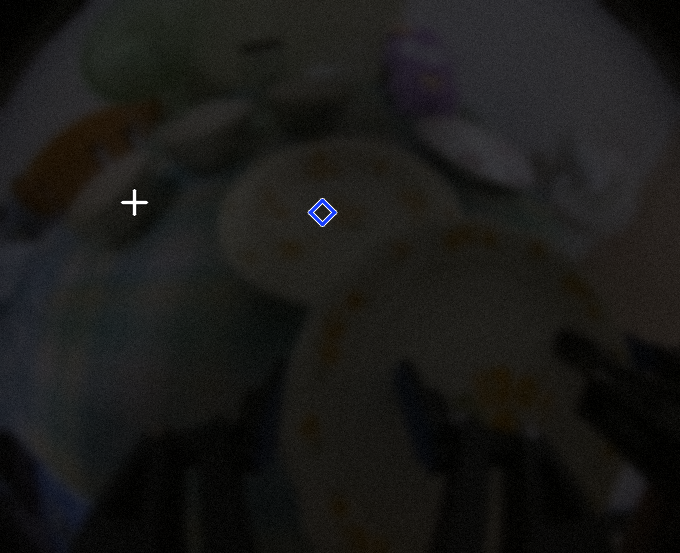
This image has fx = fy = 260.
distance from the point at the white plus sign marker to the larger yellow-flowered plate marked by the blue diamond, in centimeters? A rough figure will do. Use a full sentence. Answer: distance from the point at the white plus sign marker to the larger yellow-flowered plate marked by the blue diamond is roughly 19 centimetres
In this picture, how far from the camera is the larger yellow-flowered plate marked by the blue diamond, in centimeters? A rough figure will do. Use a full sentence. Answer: The z-distance from the camera to the larger yellow-flowered plate marked by the blue diamond is 23 centimetres.
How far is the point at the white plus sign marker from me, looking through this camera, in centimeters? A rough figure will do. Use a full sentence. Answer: The depth at the point at the white plus sign marker is 18 centimetres.
